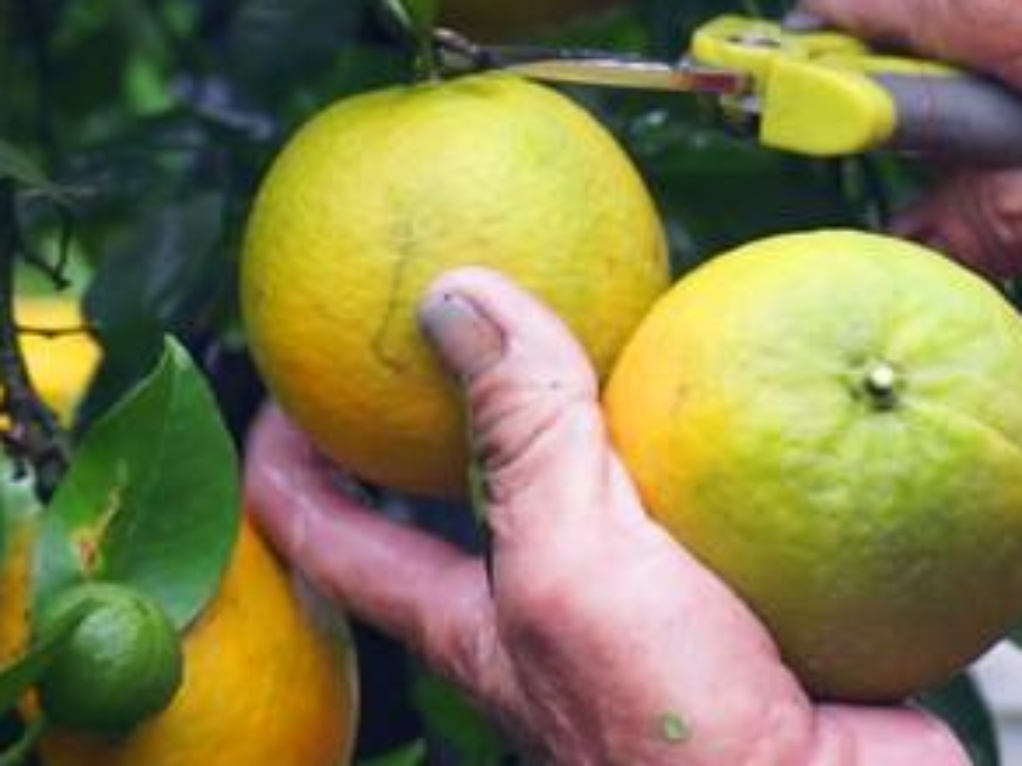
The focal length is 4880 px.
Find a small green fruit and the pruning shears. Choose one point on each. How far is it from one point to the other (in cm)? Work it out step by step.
Small green fruit: at (110, 659), depth ≈ 85.5 cm
Pruning shears: at (813, 96), depth ≈ 92.7 cm
Difference in the image plane ≈ 15.9 cm
Depth difference = 92.7 - 85.5 = 7.2 cm
Distance = √(difference in the image plane² + depth difference²) = √(15.9² + 7.2²) = 17.5 cm
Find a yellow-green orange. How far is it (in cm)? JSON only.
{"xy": [852, 452], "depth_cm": 83.7}
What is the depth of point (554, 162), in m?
0.881
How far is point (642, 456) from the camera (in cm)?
85.3
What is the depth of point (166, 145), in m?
1.173
